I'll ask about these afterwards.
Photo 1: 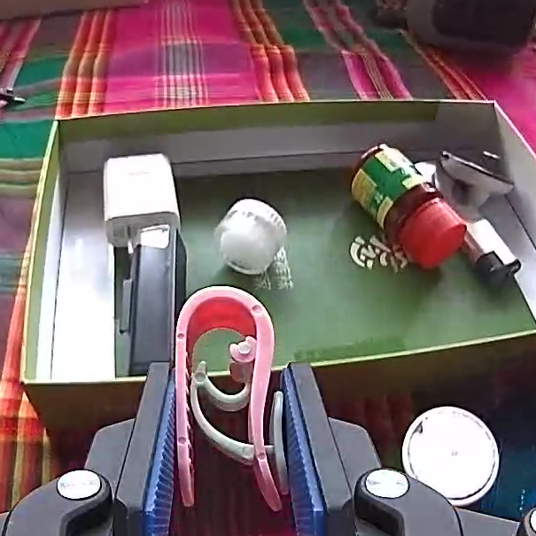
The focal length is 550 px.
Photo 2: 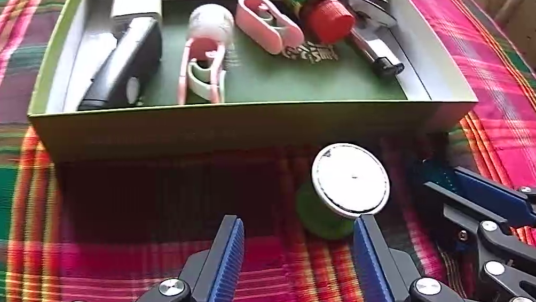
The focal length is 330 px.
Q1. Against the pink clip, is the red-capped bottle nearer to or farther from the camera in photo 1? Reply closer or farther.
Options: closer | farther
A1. farther

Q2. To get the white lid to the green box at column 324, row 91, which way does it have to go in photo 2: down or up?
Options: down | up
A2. up

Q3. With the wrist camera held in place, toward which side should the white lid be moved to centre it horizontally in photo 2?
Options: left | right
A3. left

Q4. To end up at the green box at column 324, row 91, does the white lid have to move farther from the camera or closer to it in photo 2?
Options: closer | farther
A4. farther

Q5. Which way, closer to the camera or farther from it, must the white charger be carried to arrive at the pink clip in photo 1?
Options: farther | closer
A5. closer

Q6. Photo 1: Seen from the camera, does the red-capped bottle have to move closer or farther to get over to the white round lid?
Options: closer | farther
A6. closer

